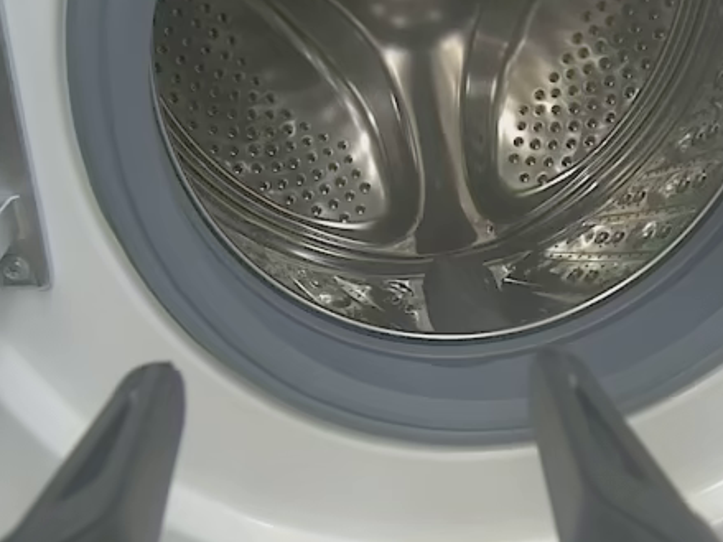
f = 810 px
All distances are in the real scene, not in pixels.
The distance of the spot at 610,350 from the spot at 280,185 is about 37.7 centimeters.
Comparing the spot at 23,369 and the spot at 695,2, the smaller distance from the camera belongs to the spot at 23,369.
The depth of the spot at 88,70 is 29.8 centimeters.
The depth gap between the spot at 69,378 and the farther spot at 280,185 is 34.0 centimeters.
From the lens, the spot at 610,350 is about 39.8 centimeters away.
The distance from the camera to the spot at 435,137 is 68.5 centimeters.
